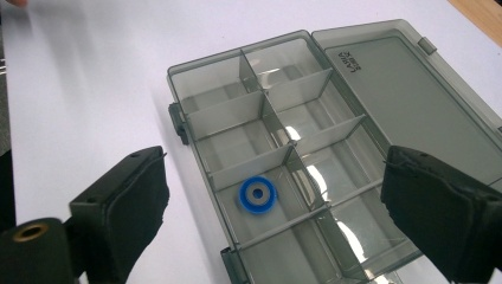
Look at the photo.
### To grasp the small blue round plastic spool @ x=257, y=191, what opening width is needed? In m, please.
Roughly 0.028 metres.

